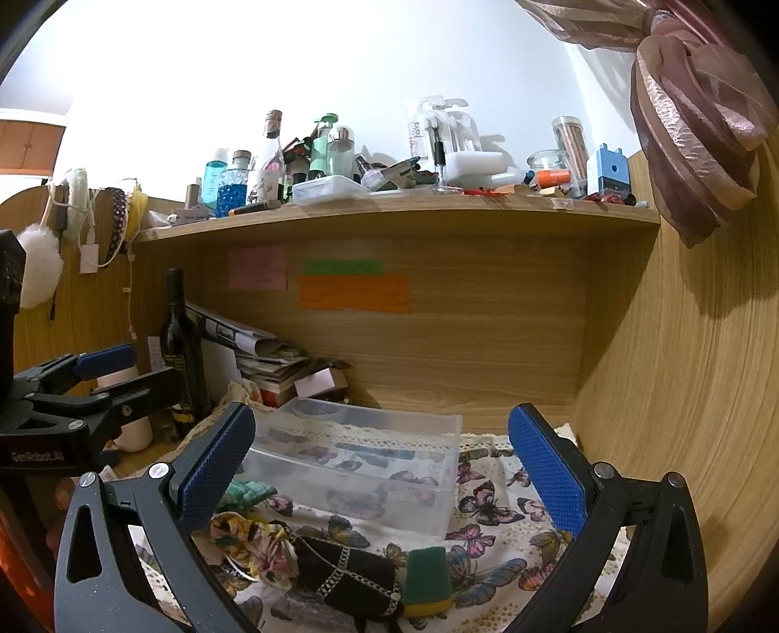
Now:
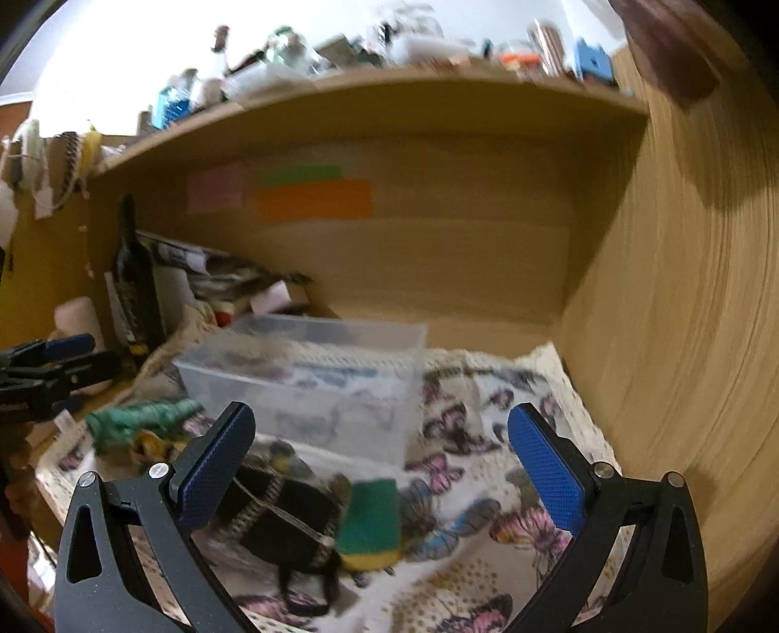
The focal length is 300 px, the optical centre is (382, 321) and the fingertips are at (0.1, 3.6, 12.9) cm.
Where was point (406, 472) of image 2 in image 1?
[447, 540]
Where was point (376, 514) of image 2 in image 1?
[430, 573]
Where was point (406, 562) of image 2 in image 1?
[455, 608]
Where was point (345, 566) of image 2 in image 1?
[406, 614]
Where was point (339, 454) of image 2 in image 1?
[388, 526]
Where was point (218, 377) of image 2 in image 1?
[268, 455]
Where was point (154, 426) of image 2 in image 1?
[232, 506]
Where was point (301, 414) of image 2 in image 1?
[350, 492]
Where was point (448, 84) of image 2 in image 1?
[495, 211]
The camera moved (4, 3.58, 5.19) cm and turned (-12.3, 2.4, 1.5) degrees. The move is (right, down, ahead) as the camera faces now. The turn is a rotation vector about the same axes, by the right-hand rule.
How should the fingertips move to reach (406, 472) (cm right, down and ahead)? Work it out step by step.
Same point in image 1: (447, 540)
Lens distortion: too large to triangulate
Estimated depth: about 23.9 cm
Right of the camera: about 2.0 cm
Down from the camera: about 13.2 cm
Offset = (right, down, depth) - fingertips = (2.0, 13.2, 23.9) - (0.1, 3.6, 12.9) = (1.9, 9.6, 11.0) cm
If I closed now, would that point be between the fingertips? no
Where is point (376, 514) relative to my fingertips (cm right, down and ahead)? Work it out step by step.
Same point in image 1: (430, 573)
Lens distortion: too large to triangulate
Estimated depth: about 16.6 cm
Right of the camera: about -0.4 cm
Down from the camera: about 12.5 cm
Offset = (right, down, depth) - fingertips = (-0.4, 12.5, 16.6) - (0.1, 3.6, 12.9) = (-0.5, 8.9, 3.7) cm
If I closed now, would that point be between the fingertips? no
